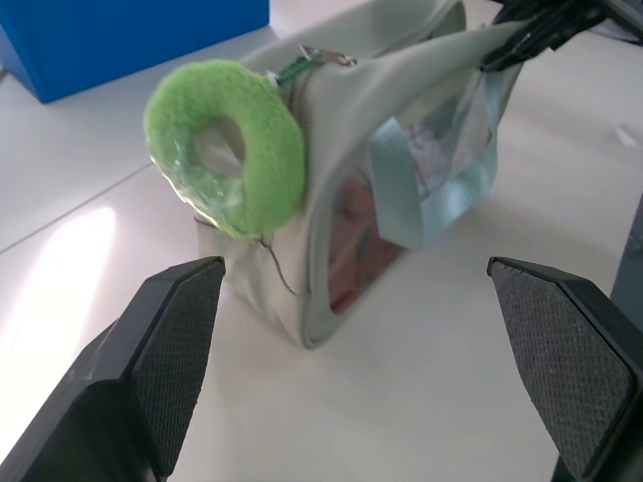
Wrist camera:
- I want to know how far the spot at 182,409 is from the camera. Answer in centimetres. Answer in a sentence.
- Measured from the camera, the spot at 182,409 is 7.3 cm away.
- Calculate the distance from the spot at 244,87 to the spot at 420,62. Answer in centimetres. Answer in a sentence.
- Going straight from the spot at 244,87 to the spot at 420,62 covers 8.4 cm.
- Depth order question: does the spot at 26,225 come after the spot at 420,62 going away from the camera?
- Yep
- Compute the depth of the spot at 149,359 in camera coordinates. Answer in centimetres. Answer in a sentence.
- The spot at 149,359 lies at roughly 6.2 cm from the camera.
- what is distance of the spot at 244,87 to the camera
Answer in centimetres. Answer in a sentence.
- Relative to the camera, the spot at 244,87 sits at a depth of 15.7 cm.
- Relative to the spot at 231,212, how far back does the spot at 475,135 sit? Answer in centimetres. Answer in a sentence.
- The difference in camera distance, the spot at 475,135 minus the spot at 231,212, is 8.6 cm.
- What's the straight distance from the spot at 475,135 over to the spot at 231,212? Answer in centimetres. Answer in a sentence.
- The vector from the spot at 475,135 to the spot at 231,212 has a length of 17.0 cm.
